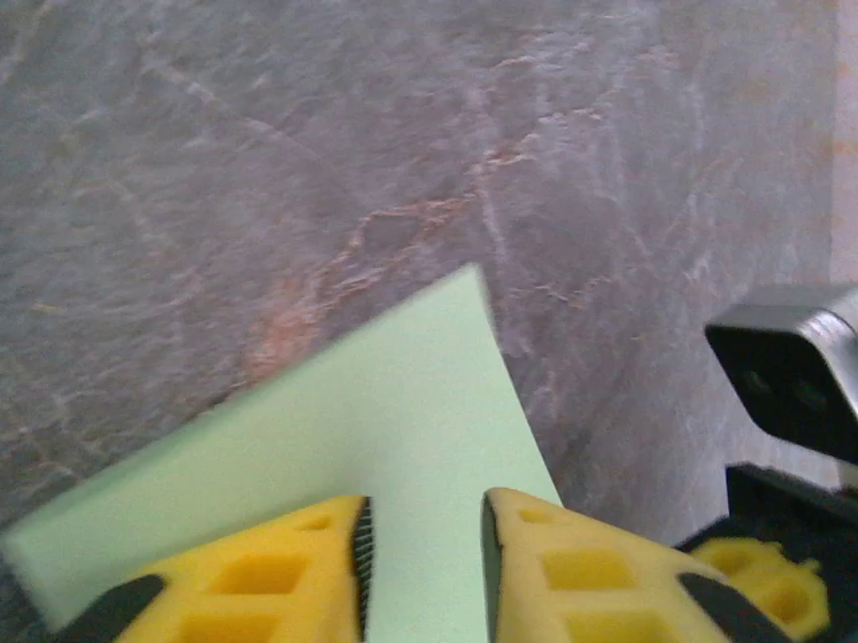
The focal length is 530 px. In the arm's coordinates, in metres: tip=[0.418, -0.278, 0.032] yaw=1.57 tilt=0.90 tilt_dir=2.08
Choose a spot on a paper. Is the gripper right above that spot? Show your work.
Paper: pixel (362, 442)
Going straight down, the gripper lands at: (375, 497)
Offset right in the image ≈ -0.003 m
Offset up in the image ≈ 0.011 m
Image right, in the arm's axes = (cos(yaw), sin(yaw)) = (cos(1.57), sin(1.57)) = (0.001, 1.000)
Image up, in the arm's axes = (-sin(yaw), cos(yaw)) = (-1.000, 0.001)
Move = offset right * image right + offset up * image up = -0.003 * (0.001, 1.000) + 0.011 * (-1.000, 0.001) = (-0.011, -0.003) m
Target = tip + move = (0.418, -0.278) + (-0.011, -0.003) = (0.407, -0.281) m
Length of the move = sqrt((-0.011)^2 + (-0.003)^2) = 0.011 m
Lined up (within 0.02 m)? 0.011 < 0.02, so yes
